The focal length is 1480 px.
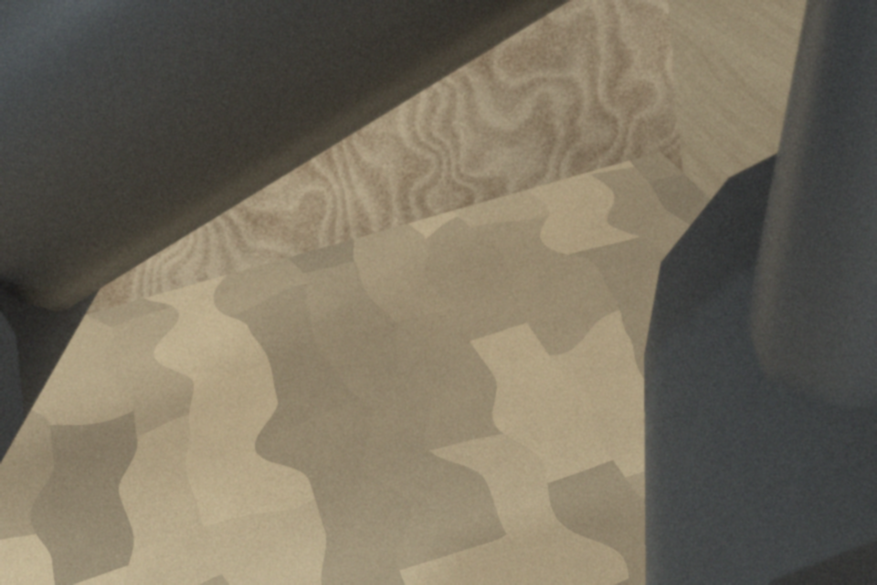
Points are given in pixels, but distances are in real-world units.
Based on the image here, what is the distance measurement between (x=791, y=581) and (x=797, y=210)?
0.174 ft

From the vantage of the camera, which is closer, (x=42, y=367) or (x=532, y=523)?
(x=42, y=367)

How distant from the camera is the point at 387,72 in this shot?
0.798 ft

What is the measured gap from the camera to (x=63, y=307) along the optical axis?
0.342m

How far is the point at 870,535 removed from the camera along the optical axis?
18.5 cm

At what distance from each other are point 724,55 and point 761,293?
2477mm

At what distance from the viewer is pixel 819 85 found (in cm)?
20.0

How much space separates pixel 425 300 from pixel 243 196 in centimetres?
42.3

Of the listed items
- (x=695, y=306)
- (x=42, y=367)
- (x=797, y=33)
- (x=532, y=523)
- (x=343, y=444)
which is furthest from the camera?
(x=797, y=33)

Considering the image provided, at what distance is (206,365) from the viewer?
69.9cm

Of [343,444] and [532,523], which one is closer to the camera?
[532,523]

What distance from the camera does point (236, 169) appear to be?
272mm

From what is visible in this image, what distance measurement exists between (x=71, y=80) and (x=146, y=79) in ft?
0.051

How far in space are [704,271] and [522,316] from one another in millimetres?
422

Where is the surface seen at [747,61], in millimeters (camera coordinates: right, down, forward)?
(541, -404, 2588)

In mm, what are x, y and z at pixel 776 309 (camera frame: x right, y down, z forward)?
(50, 3, 219)

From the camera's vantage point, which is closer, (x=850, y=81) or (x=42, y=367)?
(x=850, y=81)

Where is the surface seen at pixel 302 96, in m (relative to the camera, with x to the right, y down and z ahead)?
(-0.023, -0.033, 0.249)

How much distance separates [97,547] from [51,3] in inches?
15.03

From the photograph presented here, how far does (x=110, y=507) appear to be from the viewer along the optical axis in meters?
0.617

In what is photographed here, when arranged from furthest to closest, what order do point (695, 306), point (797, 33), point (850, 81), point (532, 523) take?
point (797, 33)
point (532, 523)
point (695, 306)
point (850, 81)

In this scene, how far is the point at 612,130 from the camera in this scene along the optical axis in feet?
2.600

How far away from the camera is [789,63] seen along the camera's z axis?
2.554 metres
